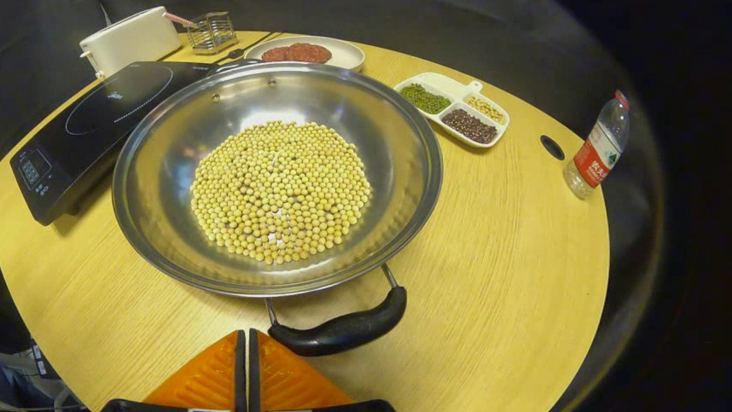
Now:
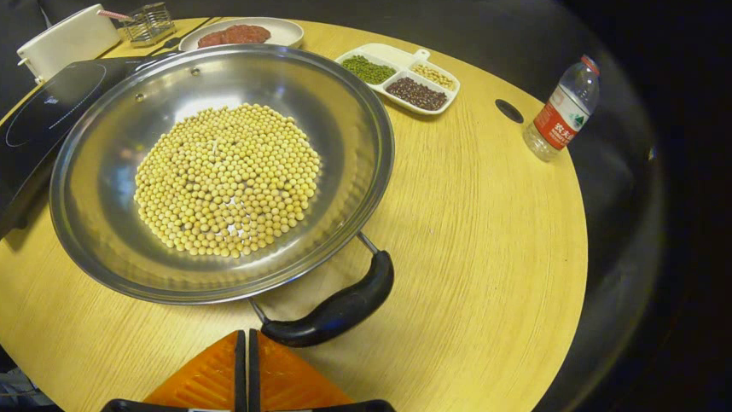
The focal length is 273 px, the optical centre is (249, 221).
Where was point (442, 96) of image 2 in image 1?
[493, 130]
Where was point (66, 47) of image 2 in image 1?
[129, 45]
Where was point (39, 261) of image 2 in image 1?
[88, 248]
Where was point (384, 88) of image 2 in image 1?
[440, 118]
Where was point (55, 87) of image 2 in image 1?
[118, 83]
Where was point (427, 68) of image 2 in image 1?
[480, 101]
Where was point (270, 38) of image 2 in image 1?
[331, 59]
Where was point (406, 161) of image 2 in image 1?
[456, 192]
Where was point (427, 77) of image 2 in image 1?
[480, 109]
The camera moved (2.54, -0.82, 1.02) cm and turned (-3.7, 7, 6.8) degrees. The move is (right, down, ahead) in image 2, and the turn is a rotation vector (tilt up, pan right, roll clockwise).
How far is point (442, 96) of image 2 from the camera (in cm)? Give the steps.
Same point in image 1: (493, 130)
Lens distortion: too large to triangulate
Estimated depth ≈ 24.8 cm
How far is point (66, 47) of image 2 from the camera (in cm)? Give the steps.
Same point in image 1: (129, 45)
Lens distortion: too large to triangulate
Estimated depth ≈ 37.1 cm
